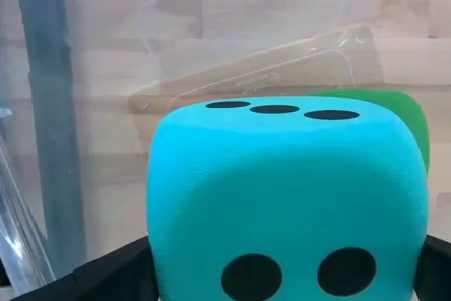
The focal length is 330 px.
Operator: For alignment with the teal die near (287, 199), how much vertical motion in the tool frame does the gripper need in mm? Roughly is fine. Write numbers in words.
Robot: up by twenty-four millimetres
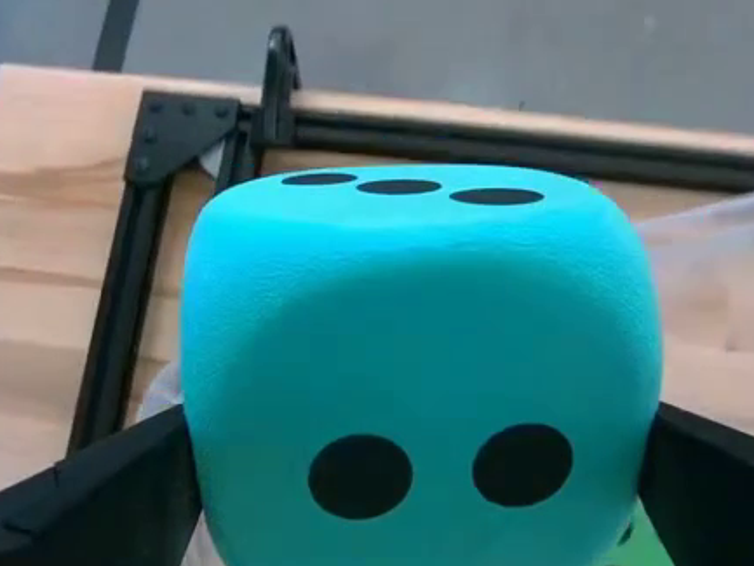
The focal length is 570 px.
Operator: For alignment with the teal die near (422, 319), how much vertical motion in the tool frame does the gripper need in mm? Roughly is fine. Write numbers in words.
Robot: up by twenty-eight millimetres
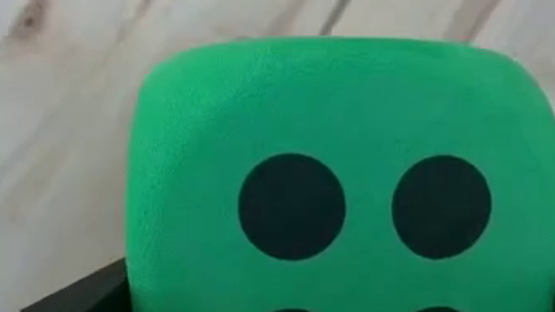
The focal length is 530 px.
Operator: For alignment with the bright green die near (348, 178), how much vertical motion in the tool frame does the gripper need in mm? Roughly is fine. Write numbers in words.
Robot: up by twenty-seven millimetres
